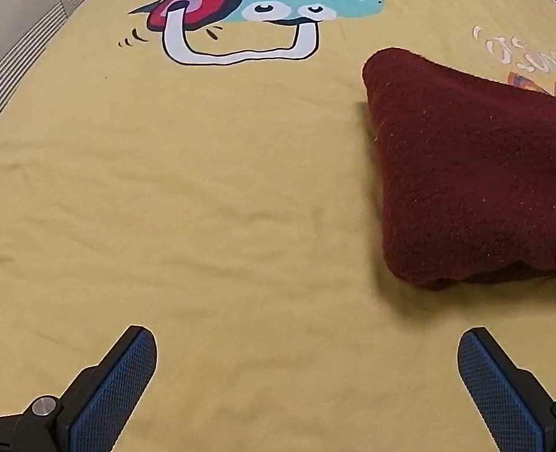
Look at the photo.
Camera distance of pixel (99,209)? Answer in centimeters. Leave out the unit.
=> 34.7
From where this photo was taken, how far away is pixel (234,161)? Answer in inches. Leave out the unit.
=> 14.3
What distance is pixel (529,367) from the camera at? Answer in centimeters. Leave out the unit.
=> 23.9
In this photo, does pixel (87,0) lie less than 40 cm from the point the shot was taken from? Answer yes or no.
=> no
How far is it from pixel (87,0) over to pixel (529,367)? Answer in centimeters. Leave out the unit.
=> 112.3
